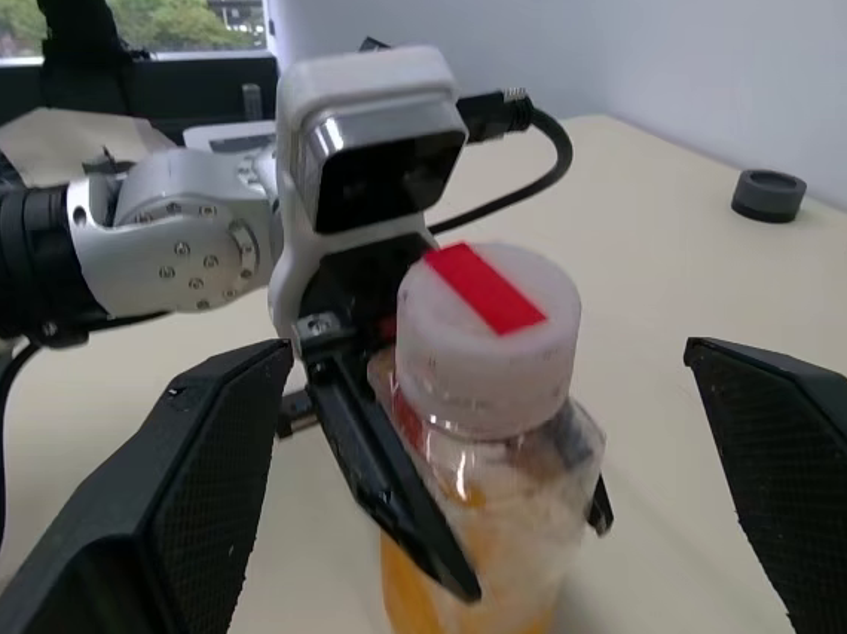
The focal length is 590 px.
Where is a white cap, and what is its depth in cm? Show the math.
Pixel: (485, 315)
Opposite edges: (398, 337), (574, 344)
Apparent size = sqrt((574 - 398)**2 + (344 - 337)**2) = 176 px
Real size ~ 3.8 cm
Distance from the camera = focal length * real size / apparent size = 590 * 3.8 / 176 = 12.7 cm
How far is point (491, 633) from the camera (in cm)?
17.6
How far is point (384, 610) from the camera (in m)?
0.25
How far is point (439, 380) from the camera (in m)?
0.12
